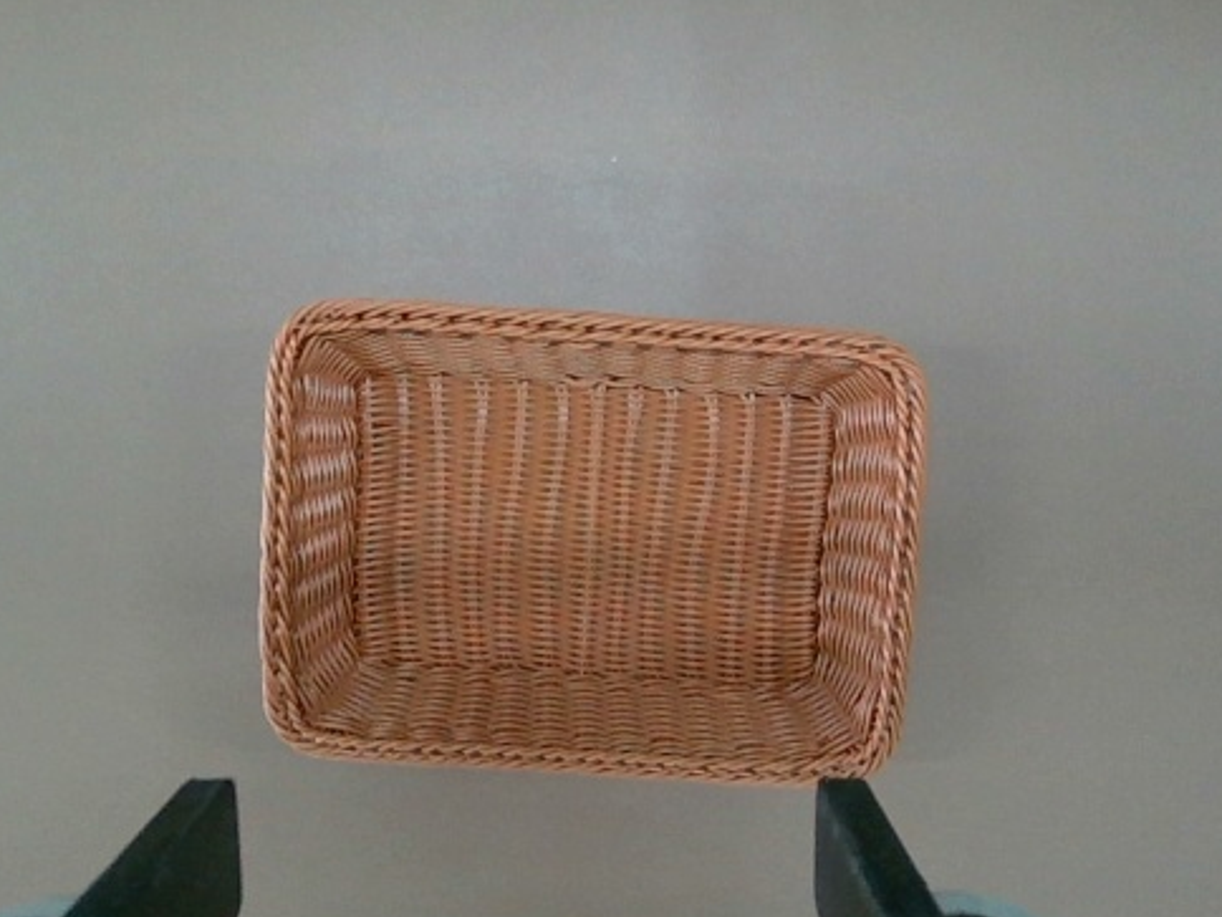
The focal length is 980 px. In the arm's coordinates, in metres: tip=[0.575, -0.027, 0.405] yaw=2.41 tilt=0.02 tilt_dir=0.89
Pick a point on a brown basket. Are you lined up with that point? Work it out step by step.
Brown basket: pixel (597, 332)
Spot straight below the gripper: (573, 462)
Gap right in the picture ≈ 0.014 m
Gap up in the picture ≈ 0.074 m
Picture right, in the arm's axes = (cos(yaw), sin(yaw)) = (cos(2.41), sin(2.41)) = (-0.744, 0.668)
Picture up, in the arm's axes = (-sin(yaw), cos(yaw)) = (-0.668, -0.744)
Move = gap right × picture right + gap up × picture up = 0.014 × (-0.744, 0.668) + 0.074 × (-0.668, -0.744) = (-0.060, -0.046) m
Goal = tip + move = (0.575, -0.027) + (-0.060, -0.046) = (0.515, -0.073) m
Length of the move = √((-0.060)² + (-0.046)²) = 0.076 m
Lined up (within 0.02 m)? 0.076 ≥ 0.02, so no
